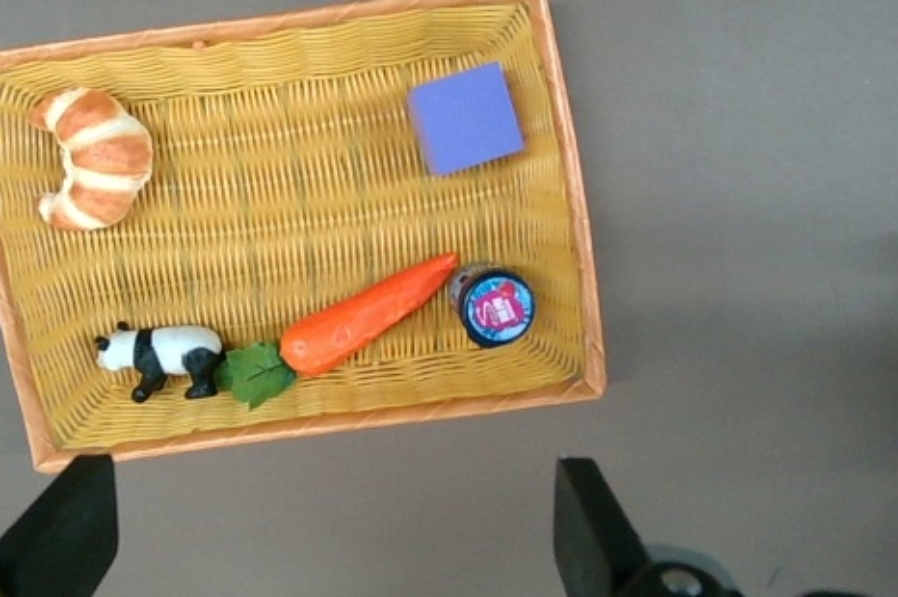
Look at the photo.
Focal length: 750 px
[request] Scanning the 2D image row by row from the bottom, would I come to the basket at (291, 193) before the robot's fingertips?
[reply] No.
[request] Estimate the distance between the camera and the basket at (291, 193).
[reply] Around 55.3 centimeters.
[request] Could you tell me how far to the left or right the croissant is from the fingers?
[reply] About 17.4 centimeters to the left, I think.
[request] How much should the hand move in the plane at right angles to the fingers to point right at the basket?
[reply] Shift 5.7 centimeters to the left and 4.7 centimeters up.
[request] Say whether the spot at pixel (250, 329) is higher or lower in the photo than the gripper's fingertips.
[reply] In the photo, the spot at pixel (250, 329) appears higher than the gripper's fingertips.
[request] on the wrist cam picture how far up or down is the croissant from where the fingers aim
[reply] A correction of 8.3 centimeters up.
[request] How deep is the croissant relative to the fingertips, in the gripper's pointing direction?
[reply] Approximately 34.5 centimeters.
